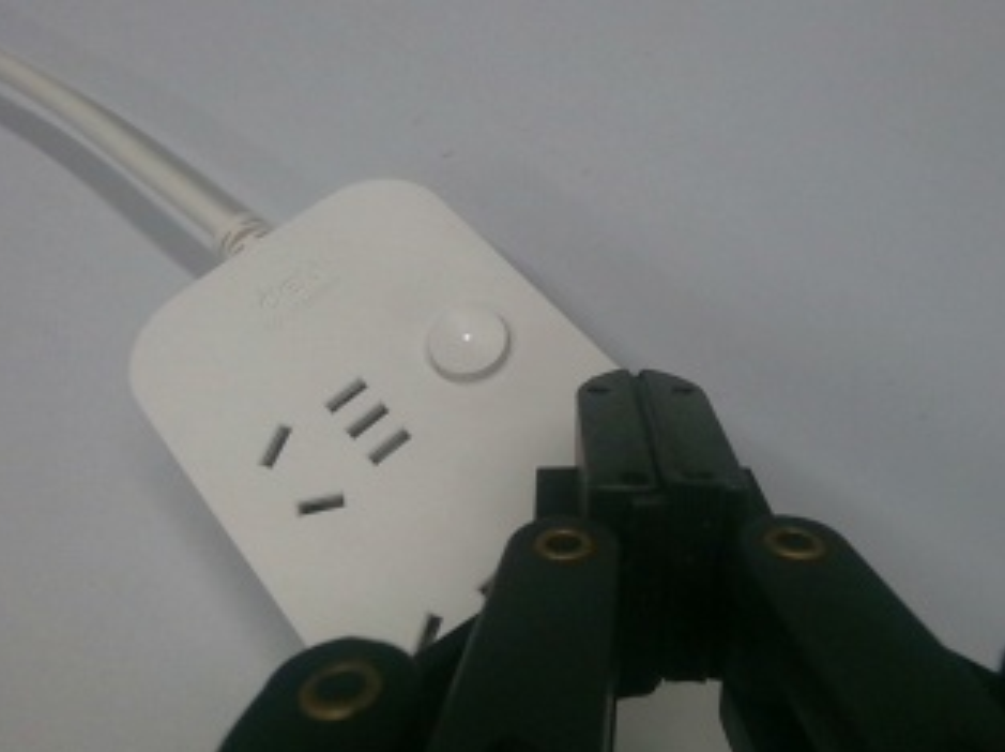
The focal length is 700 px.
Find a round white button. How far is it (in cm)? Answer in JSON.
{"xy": [470, 339], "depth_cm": 12.4}
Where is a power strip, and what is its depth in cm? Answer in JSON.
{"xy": [361, 367], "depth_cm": 12.3}
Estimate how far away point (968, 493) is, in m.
0.143
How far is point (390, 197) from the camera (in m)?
0.139
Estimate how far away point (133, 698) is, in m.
0.129
